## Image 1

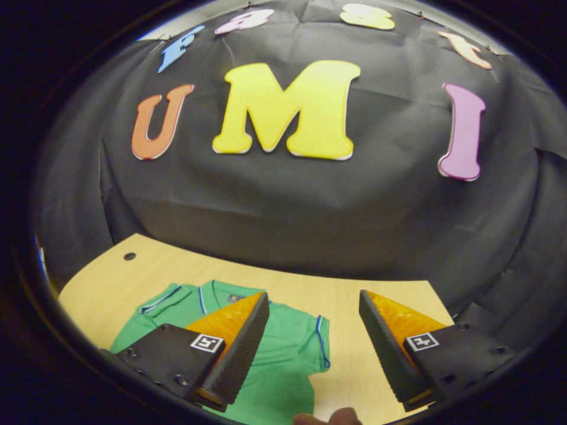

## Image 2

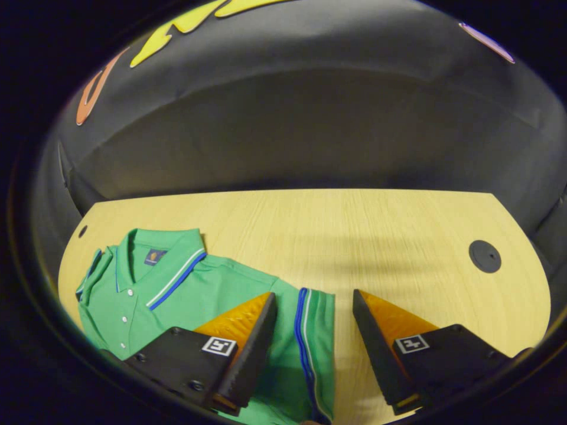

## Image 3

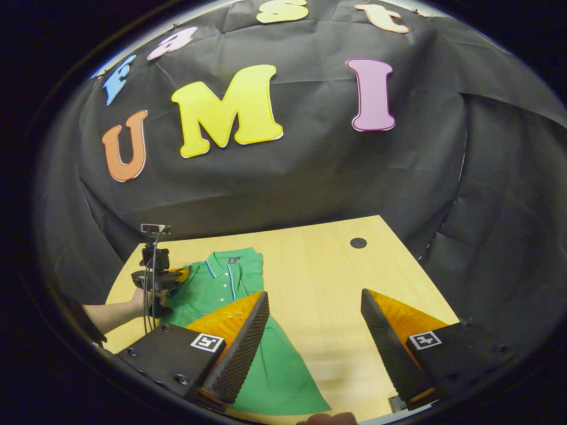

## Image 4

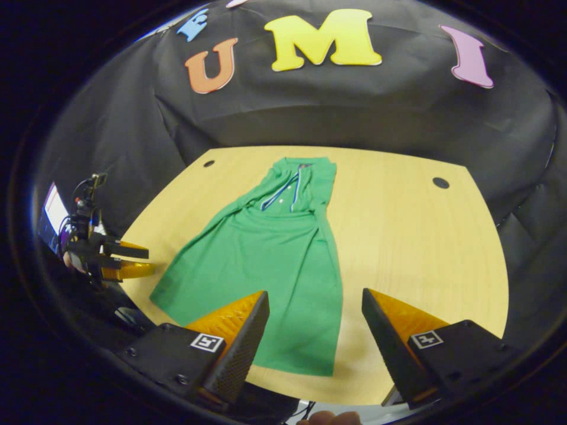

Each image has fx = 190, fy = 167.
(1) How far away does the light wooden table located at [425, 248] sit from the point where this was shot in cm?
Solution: Looking through the camera, the light wooden table located at [425, 248] is about 27.1 centimetres away.
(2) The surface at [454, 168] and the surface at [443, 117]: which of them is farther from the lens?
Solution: Ranking the surface at [454, 168] and the surface at [443, 117] by depth, the farther comes out as the surface at [454, 168].
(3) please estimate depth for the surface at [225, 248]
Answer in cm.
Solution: In this image, the depth of the surface at [225, 248] is roughly 37.9 centimetres.
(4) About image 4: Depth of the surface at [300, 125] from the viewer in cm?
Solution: The estimated depth of the surface at [300, 125] from the camera is 61.7 centimetres.
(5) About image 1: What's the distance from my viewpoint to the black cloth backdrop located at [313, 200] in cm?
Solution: The black cloth backdrop located at [313, 200] has a depth from the camera of 43.5 centimetres.
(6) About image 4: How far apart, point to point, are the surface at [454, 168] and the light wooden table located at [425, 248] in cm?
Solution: From the surface at [454, 168] to the light wooden table located at [425, 248] it is 41.4 centimetres.
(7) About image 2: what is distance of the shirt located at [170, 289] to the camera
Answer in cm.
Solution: The shirt located at [170, 289] is at a depth of 14.2 centimetres.
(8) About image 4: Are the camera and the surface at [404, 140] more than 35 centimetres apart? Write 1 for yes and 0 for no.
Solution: 1
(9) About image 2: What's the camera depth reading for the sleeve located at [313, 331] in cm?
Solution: Looking through the camera, the sleeve located at [313, 331] is about 10.9 centimetres away.
